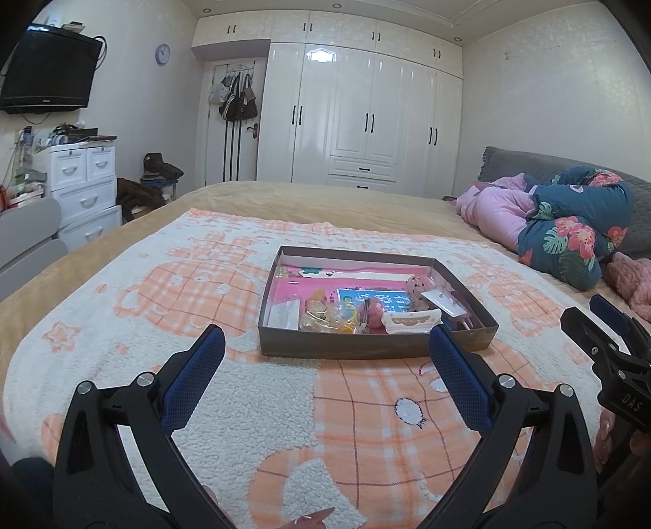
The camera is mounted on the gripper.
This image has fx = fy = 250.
[request] Distance of the surface at <157, 183> relative to the surface at <309, 283> in millimeters? Tell me briefly.
[reply] Measured in 3D, the distance from the surface at <309, 283> to the surface at <157, 183> is 2113 mm.
[request] Say the depth of the surface at <183, 277>. Answer in millimeters. Tell me briefly.
[reply] Seen from the camera, the surface at <183, 277> lies at a depth of 363 mm.
[request] The surface at <431, 426> — depth in millimeters? Tell me briefly.
[reply] From the viewpoint of this photo, the surface at <431, 426> is 170 mm away.
[request] Depth estimate for the surface at <346, 136>, please. Answer in millimeters. Tell me briefly.
[reply] The range from the camera to the surface at <346, 136> is 2511 mm.
[request] Is distance camera to the surface at <157, 183> smaller than 730 mm?
[reply] No.
[request] What's the distance to the surface at <309, 283> from the camera position in millimeters? Tell me briefly.
[reply] From where the picture was taken, the surface at <309, 283> is about 401 mm away.
[request] please estimate depth for the surface at <439, 457>
Answer in millimeters. Tell me briefly.
[reply] The surface at <439, 457> appears at a camera distance of 138 mm.
[request] Give the depth of the surface at <248, 312> relative to the camera. Answer in millimeters. Tell me briefly.
[reply] Seen from the camera, the surface at <248, 312> lies at a depth of 315 mm.
